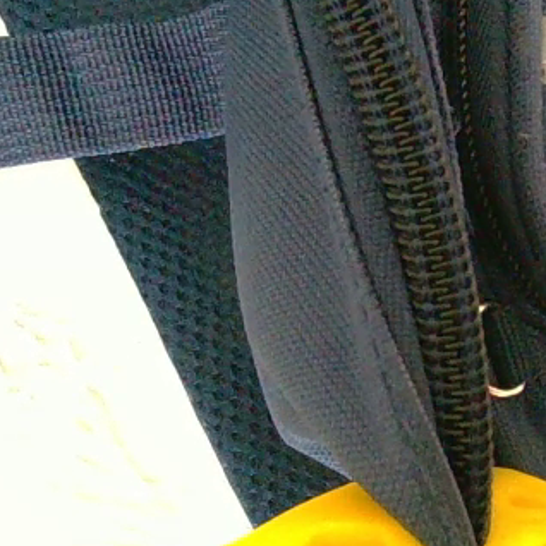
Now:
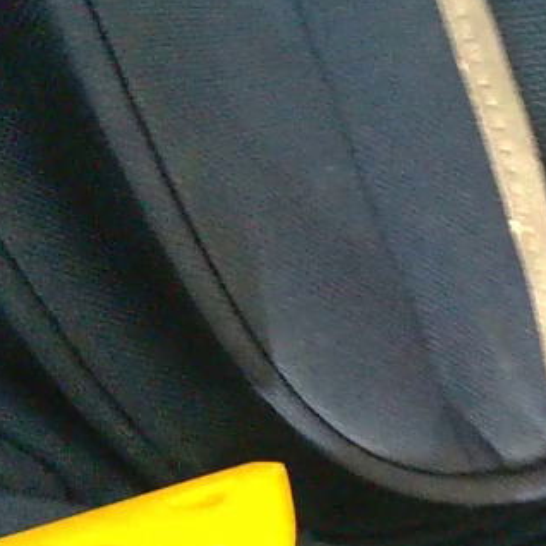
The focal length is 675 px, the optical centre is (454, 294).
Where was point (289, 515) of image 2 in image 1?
on the gripper
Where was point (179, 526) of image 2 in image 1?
on the gripper
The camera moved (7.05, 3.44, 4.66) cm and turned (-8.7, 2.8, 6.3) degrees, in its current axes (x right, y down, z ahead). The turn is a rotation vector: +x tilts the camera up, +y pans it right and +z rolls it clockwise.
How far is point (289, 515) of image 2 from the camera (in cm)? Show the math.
In image 1: it moves with the camera, so can't triangulate
Depth by eye ≈ 9.3 cm
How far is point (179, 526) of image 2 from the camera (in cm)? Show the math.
In image 1: it moves with the camera, so can't triangulate
Depth by eye ≈ 7.2 cm
